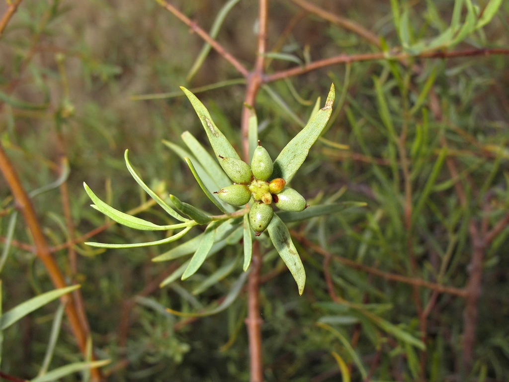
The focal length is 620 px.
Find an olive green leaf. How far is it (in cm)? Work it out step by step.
Location: (127, 217)
Endpoints: (83, 185), (187, 226)
Size in pixels = √((187 - 83)² + (226 - 185)²) = 112 px
Real size ≈ 1.9 cm
Depth = focal length × real size / size in pixels = 620 × 1.9 / 112 = 10.5 cm
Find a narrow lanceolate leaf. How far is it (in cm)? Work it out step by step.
Location: (144, 244)
Endpoints: (87, 245), (194, 225)
Size in pixels = √((194 - 87)² + (245 - 225)²) = 109 px
Real size ≈ 1.7 cm
Depth = focal length × real size / size in pixels = 620 × 1.7 / 109 = 9.7 cm
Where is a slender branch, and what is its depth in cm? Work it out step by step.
Location: (381, 272)
Endpoints: (292, 234), (466, 295)
Size in pixels = √((466 - 292)² + (295 - 234)²) = 184 px
Real size ≈ 5.5 cm
Depth = focal length × real size / size in pixels = 620 × 5.5 / 184 = 18.5 cm
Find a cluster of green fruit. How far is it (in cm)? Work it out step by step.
Location: (258, 188)
Endpoints: (219, 156), (298, 211)
Size in pixels = √((298 - 219)² + (211 - 156)²) = 96 px
Real size ≈ 1.6 cm
Depth = focal length × real size / size in pixels = 620 × 1.6 / 96 = 10.3 cm
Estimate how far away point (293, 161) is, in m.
0.110
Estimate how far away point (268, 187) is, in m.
0.108
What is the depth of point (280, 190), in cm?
10.7
